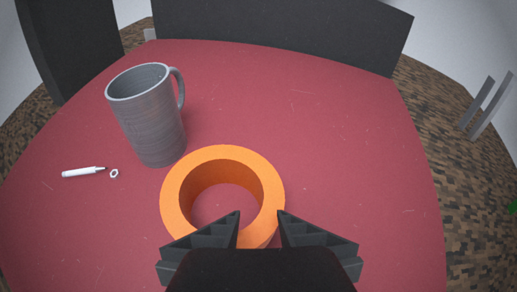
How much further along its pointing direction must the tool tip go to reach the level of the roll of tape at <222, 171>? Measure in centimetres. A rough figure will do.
6 centimetres
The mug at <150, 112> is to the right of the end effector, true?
No
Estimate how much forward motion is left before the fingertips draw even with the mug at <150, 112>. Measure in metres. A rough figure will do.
0.04 metres
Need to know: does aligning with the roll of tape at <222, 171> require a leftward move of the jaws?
Yes
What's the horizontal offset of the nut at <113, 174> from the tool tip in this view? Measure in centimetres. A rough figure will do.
20 centimetres left
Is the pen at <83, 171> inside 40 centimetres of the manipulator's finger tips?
Yes
